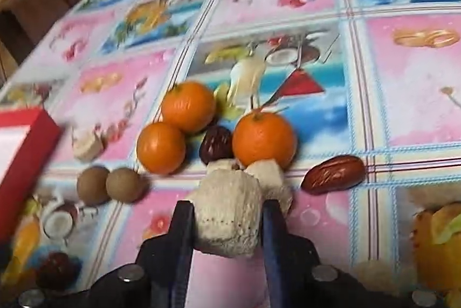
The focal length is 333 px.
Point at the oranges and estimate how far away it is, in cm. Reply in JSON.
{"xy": [264, 139], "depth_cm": 16.1}
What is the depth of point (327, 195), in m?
0.157
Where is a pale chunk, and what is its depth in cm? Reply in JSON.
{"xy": [229, 218], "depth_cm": 11.0}
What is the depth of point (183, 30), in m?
0.329
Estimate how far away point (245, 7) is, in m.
0.321
